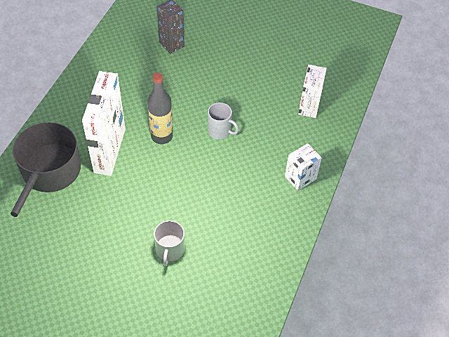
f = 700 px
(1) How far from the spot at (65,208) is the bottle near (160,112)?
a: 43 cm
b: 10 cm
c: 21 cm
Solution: a
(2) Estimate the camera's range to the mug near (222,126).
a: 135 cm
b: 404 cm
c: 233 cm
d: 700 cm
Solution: c
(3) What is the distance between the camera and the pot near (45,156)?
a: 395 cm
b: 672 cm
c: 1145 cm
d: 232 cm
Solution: d
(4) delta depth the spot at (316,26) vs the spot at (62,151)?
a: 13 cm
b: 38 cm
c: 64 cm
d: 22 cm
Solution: b
